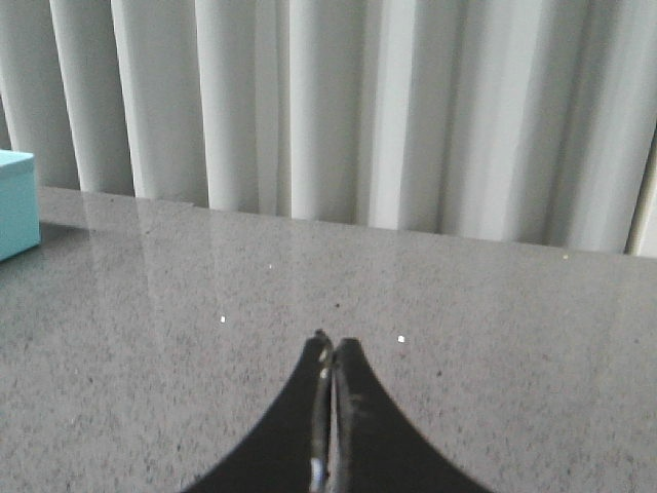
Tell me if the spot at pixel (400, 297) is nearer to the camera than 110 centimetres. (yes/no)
Yes
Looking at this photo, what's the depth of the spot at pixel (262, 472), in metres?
0.065
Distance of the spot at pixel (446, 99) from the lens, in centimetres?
60.0
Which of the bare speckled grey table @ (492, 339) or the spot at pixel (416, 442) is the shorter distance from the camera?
spot at pixel (416, 442)
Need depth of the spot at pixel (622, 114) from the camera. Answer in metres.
0.552
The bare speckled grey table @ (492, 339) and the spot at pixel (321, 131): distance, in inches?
13.2
